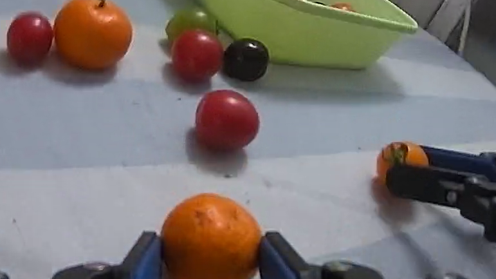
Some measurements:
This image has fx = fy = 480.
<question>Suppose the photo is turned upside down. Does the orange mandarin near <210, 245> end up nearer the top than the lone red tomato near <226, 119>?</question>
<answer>Yes</answer>
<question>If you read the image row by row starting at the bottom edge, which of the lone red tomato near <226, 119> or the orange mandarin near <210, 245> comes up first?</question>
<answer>The orange mandarin</answer>
